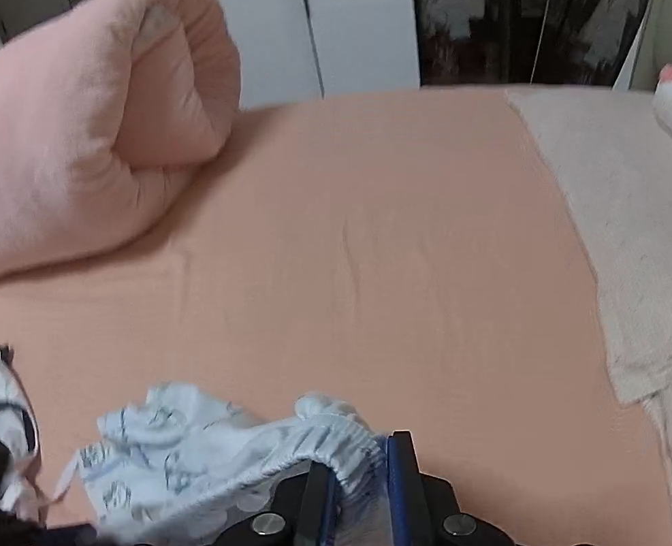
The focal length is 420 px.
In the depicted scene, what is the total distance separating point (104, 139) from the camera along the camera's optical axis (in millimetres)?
507

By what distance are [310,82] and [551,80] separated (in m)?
0.981

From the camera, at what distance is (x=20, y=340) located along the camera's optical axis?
1.912 feet

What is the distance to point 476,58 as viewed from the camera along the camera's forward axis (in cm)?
146.3

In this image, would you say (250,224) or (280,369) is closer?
(280,369)

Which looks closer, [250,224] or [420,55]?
[250,224]

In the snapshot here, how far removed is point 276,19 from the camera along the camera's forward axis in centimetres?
138.4

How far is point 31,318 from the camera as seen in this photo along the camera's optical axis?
0.610 metres

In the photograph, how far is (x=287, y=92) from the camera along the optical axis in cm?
161.9

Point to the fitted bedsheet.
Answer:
(363, 248)

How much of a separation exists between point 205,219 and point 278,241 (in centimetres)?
15.6

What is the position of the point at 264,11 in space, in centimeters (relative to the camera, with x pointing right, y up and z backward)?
(-28.0, 100.9, -136.1)

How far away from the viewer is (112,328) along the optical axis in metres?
0.549

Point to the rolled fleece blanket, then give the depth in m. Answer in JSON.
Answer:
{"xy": [71, 125], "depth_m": 0.479}

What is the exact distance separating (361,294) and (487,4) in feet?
4.673

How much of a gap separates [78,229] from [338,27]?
1.264m

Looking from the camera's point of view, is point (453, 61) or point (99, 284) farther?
point (453, 61)

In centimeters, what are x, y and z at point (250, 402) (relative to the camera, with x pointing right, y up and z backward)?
(-9.4, -13.7, -42.9)

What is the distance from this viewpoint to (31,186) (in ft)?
1.640
